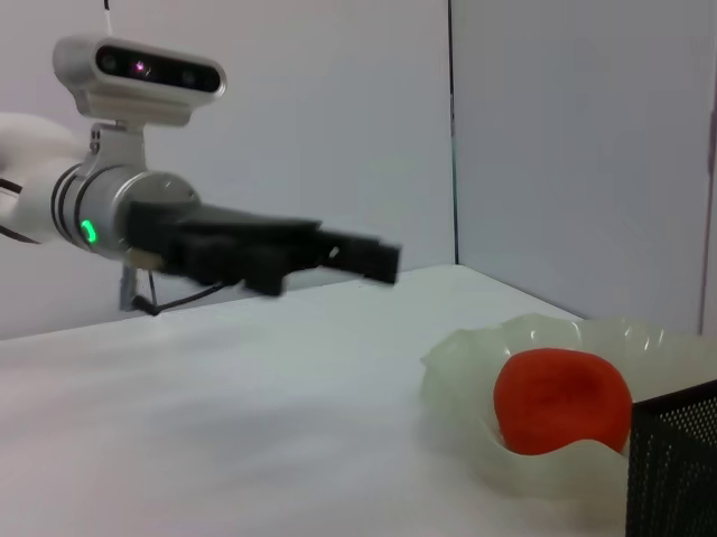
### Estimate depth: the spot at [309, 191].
~861 millimeters.

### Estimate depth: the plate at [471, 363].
~524 millimeters.

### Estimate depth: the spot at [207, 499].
~439 millimeters.

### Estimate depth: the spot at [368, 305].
~795 millimeters.

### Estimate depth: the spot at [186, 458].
~489 millimeters.

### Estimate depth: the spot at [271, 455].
~486 millimeters.

